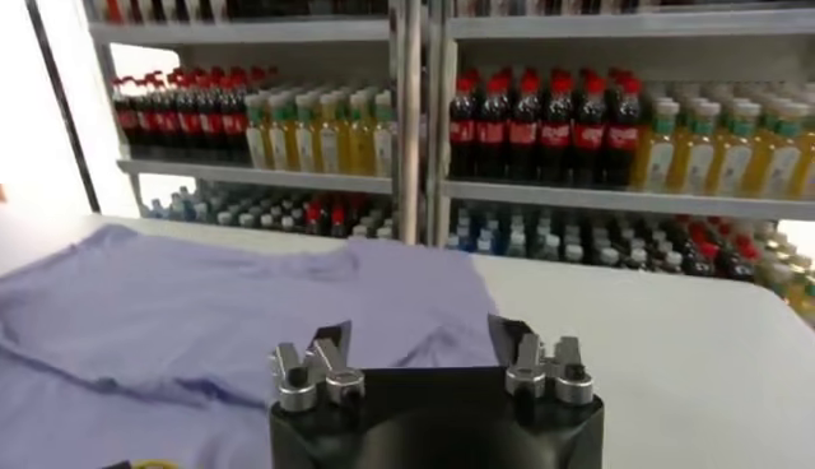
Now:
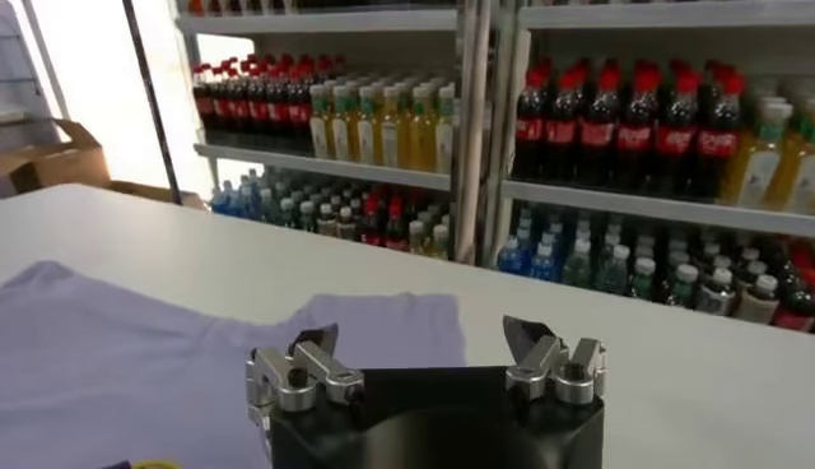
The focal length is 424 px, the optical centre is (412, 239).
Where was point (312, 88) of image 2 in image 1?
[246, 98]
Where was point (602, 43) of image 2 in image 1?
[521, 53]
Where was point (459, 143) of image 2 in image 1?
[397, 147]
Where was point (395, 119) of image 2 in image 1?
[333, 126]
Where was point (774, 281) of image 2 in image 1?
[679, 255]
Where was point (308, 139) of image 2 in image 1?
[245, 150]
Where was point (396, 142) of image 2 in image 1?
[336, 149]
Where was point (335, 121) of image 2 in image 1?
[272, 131]
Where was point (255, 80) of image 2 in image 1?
[184, 92]
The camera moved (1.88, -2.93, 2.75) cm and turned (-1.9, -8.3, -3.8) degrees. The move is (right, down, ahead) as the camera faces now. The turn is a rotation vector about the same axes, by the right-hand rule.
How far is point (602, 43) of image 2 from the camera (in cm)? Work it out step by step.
Match in image 1: (521, 53)
Lens distortion: small
Corrected for the turn = (521, 53) rotated by (1.9, 8.3, 3.8) degrees = (606, 36)
Parallax in y = 36 − 43 = -7 px, too small to triangulate
Estimated depth ≈ 107.4 cm
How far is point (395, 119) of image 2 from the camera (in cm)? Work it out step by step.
Match in image 1: (333, 126)
Lens distortion: small
Corrected for the turn = (333, 126) rotated by (1.9, 8.3, 3.8) degrees = (403, 110)
Parallax in y = 110 − 119 = -9 px, too small to triangulate
Estimated depth ≈ 103.9 cm
